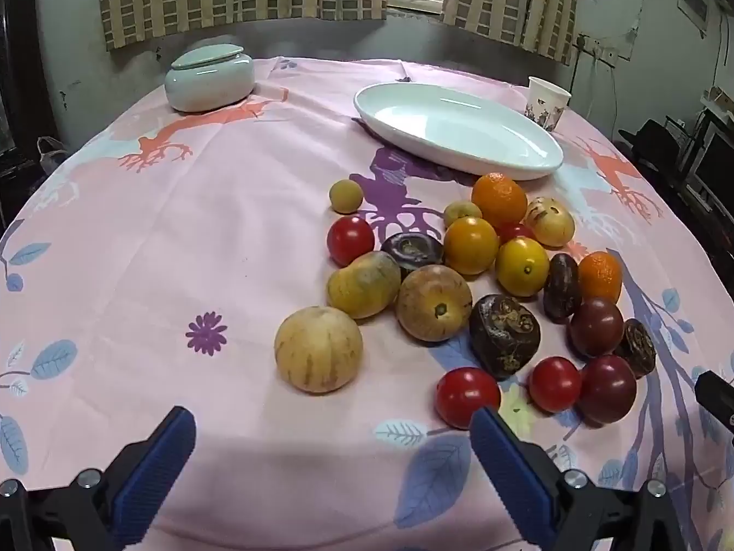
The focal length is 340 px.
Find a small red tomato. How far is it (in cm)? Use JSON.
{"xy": [463, 390], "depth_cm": 14.0}
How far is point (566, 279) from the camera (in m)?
0.17
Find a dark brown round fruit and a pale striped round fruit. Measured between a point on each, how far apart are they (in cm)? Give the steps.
Dark brown round fruit: at (609, 388), depth ≈ 13.0 cm
Pale striped round fruit: at (318, 343), depth ≈ 14.5 cm
Difference in the image plane ≈ 15.6 cm
Depth difference = 14.5 - 13.0 = 1.5 cm
Distance = √(difference in the image plane² + depth difference²) = √(15.6² + 1.5²) = 15.7 cm
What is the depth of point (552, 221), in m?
0.22
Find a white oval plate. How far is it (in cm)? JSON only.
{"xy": [455, 129], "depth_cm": 35.5}
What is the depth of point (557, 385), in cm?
14.0
